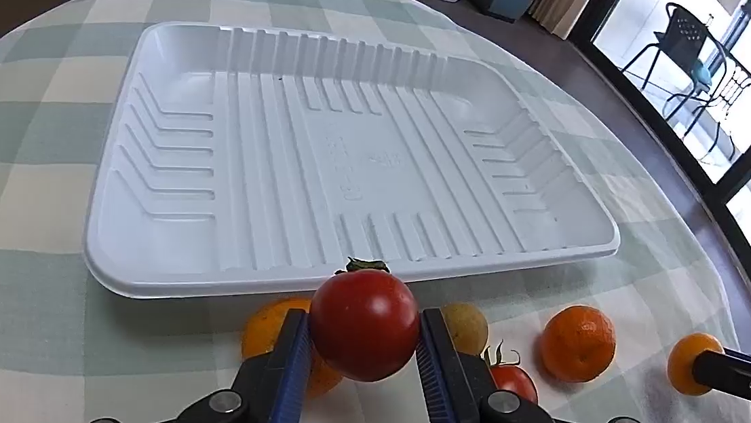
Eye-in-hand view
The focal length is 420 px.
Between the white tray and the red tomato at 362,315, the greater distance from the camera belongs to the white tray.
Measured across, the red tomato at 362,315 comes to 2.9 centimeters.
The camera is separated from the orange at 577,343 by 16.4 centimeters.
